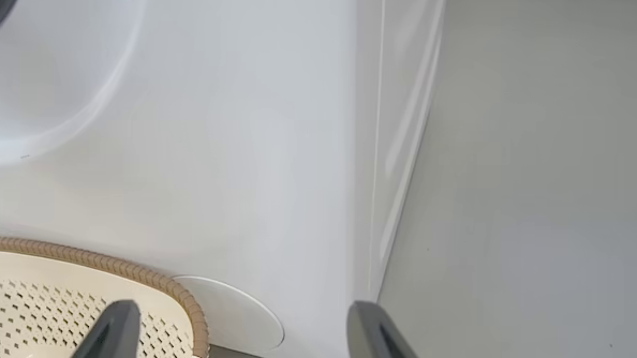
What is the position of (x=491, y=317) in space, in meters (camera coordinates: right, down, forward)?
(0.148, 0.121, 0.476)

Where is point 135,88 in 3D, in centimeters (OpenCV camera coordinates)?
(-9.0, -4.5, 25.1)

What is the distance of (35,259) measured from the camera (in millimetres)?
391

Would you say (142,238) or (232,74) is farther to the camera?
(142,238)

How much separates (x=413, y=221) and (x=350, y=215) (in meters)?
0.291

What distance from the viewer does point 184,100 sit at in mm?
248

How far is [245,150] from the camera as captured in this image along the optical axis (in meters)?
0.261

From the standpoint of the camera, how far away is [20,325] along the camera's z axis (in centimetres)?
44.4

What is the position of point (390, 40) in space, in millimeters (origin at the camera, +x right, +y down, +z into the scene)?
(35, -69, 281)

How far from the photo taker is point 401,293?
495 millimetres

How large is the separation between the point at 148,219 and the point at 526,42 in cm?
61.1

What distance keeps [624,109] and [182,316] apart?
55.9 centimetres

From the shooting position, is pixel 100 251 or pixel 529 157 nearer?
pixel 100 251

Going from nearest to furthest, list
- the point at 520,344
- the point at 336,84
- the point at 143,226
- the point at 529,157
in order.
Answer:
the point at 336,84, the point at 143,226, the point at 520,344, the point at 529,157

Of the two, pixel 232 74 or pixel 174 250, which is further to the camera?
pixel 174 250

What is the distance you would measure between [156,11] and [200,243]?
0.158 meters

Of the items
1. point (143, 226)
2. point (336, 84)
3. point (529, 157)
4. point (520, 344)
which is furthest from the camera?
point (529, 157)

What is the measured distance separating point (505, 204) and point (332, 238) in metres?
0.331

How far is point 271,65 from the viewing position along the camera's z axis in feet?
0.732

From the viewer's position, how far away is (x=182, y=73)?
23.7cm

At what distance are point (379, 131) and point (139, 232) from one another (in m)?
0.169

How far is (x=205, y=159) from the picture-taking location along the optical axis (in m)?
0.273

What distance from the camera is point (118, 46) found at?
0.253 metres
